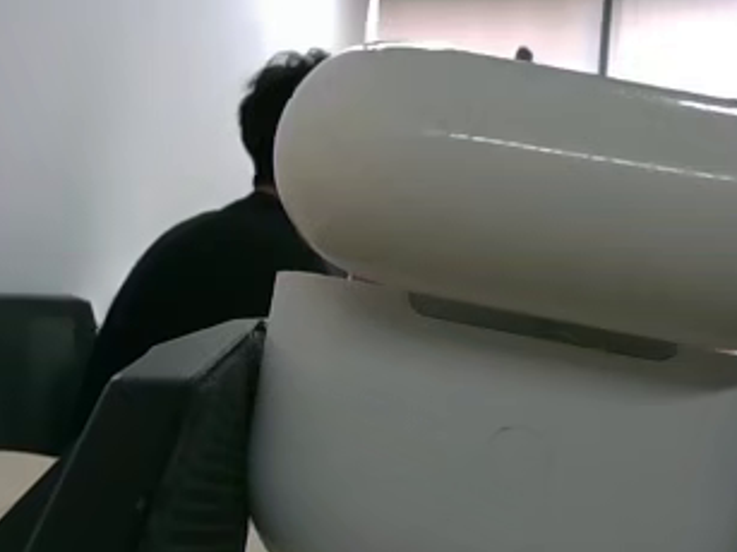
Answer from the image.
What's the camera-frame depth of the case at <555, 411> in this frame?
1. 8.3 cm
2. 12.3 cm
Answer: 1.
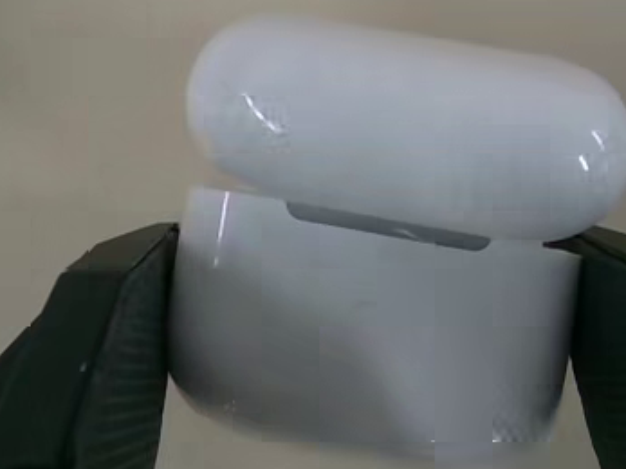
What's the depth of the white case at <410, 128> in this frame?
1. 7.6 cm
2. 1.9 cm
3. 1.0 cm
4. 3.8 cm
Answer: 1.
